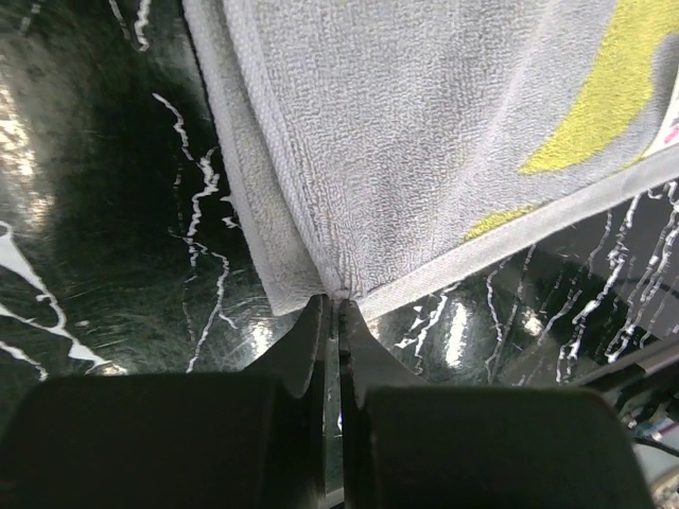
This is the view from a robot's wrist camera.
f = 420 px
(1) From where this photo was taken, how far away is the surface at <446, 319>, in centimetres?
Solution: Depth: 21.0 centimetres.
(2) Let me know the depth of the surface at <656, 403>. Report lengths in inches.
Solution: Roughly 15.9 inches from the viewpoint.
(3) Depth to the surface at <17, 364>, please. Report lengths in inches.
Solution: It's roughly 5.0 inches from the lens.
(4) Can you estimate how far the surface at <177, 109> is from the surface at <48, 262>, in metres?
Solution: Approximately 0.057 metres.
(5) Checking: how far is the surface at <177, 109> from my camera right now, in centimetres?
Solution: 11.2 centimetres or so.
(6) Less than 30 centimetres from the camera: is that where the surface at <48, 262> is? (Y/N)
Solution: Y
